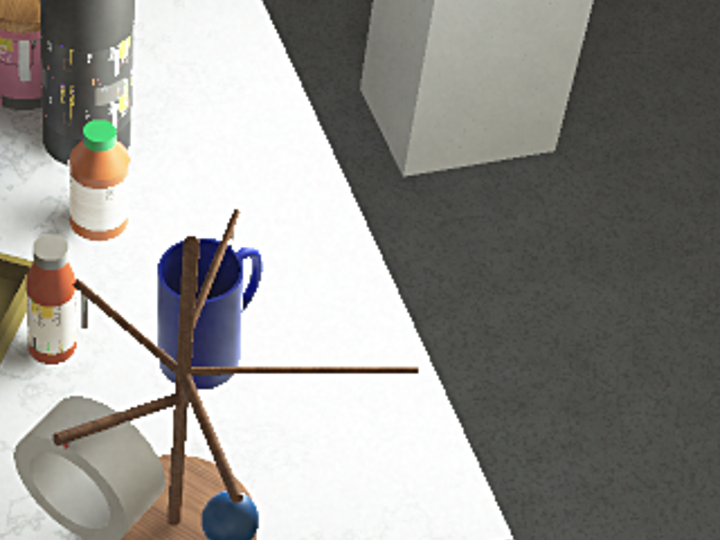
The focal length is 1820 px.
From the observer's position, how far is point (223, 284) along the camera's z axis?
149.8 cm

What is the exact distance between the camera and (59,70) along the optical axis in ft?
5.696

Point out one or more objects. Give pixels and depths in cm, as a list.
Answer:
- mug (212, 316): 143.8 cm

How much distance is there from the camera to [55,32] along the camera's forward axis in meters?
1.705

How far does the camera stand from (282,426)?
1634 mm

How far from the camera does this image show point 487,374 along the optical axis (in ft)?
9.090

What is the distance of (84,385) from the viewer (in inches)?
64.63

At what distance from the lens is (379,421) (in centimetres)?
164.9

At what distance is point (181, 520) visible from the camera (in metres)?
1.539
